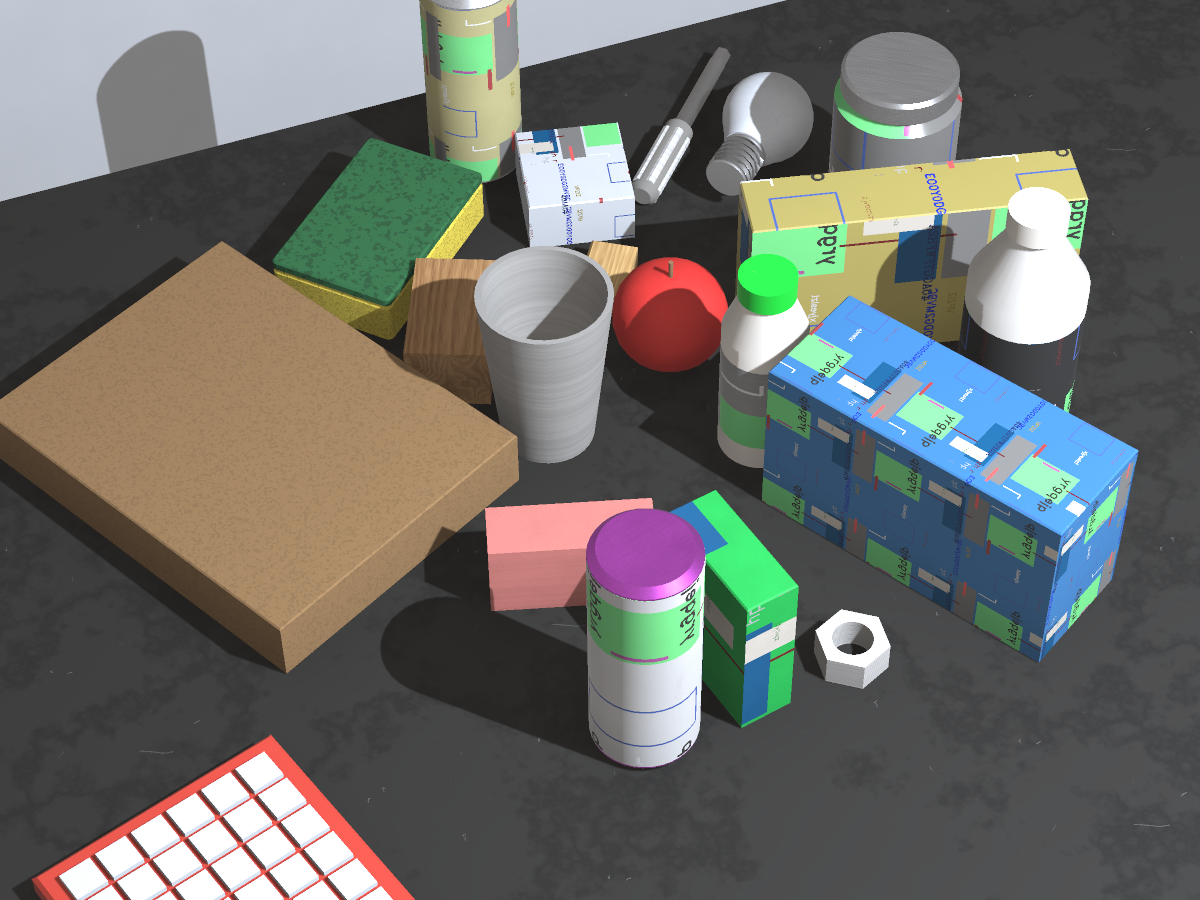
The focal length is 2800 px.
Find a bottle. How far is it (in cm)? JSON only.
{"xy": [755, 351], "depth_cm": 138.7}
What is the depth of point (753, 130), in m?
1.564
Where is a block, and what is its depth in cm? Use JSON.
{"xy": [448, 327], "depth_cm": 146.7}
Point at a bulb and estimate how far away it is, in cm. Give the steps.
Location: (759, 128)
Endpoints: (728, 96), (776, 162)
Size in the image = sqrt((776 - 728)^2 + (162 - 96)^2) = 82 px
Actual size ≈ 4.7 cm
Depth = focal length * actual size / size in the image = 2800 * 4.7 / 82 = 160.5 cm
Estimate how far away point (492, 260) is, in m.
1.500
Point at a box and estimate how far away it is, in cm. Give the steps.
Location: (945, 476)
Endpoints: (770, 371), (1113, 571)
Size in the image = sqrt((1113 - 770)^2 + (571 - 371)^2) = 397 px
Actual size ≈ 19.8 cm
Depth = focal length * actual size / size in the image = 2800 * 19.8 / 397 = 139.6 cm
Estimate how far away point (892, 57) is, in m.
1.483
